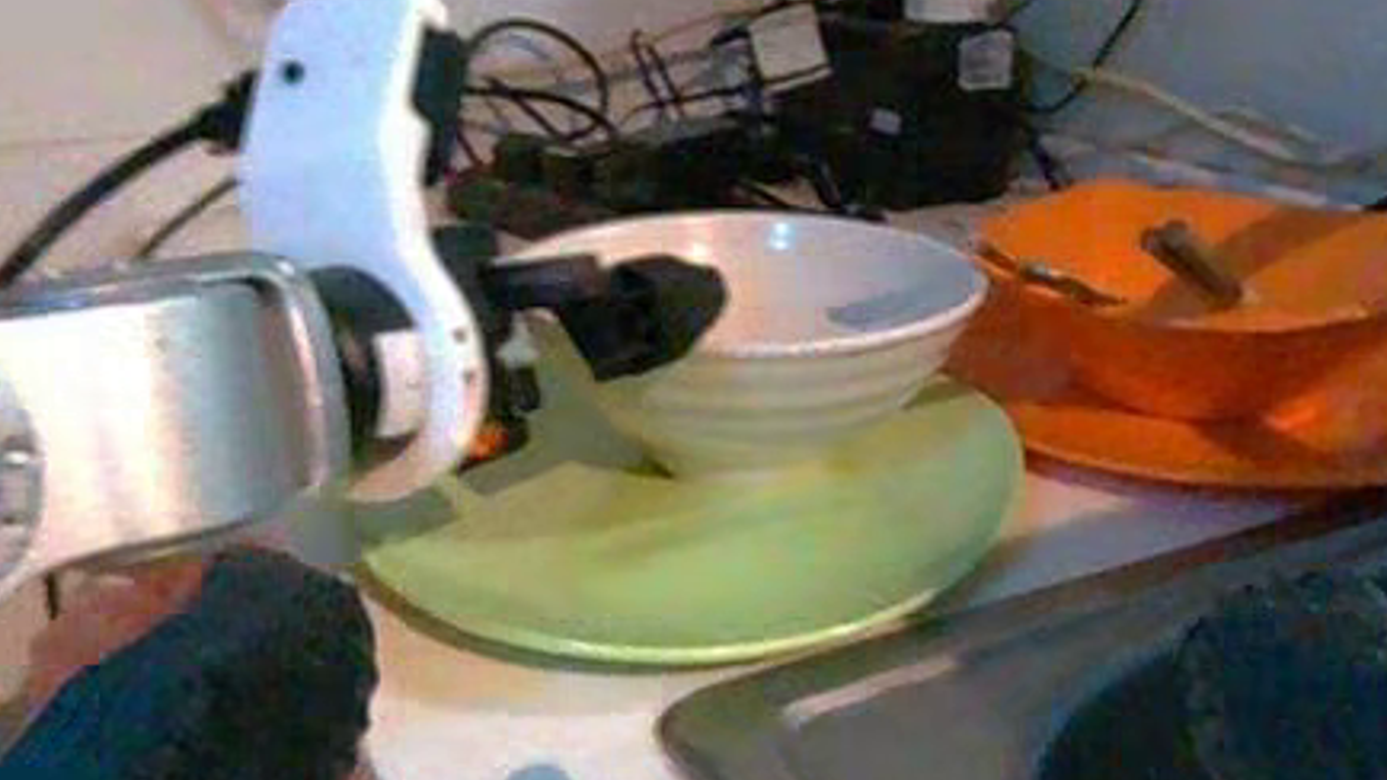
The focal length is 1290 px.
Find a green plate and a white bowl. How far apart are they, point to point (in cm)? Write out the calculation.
Green plate: at (560, 551), depth ≈ 39.4 cm
White bowl: at (810, 350), depth ≈ 36.6 cm
Gap in the image plane ≈ 9.4 cm
Depth gap = 39.4 - 36.6 = 2.8 cm
Total distance = √(gap in the image plane² + depth gap²) = √(9.4² + 2.8²) = 9.8 cm
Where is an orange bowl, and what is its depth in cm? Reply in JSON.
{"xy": [1334, 279], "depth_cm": 51.1}
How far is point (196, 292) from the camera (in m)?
0.240
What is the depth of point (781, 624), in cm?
33.8
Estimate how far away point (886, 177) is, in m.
0.775
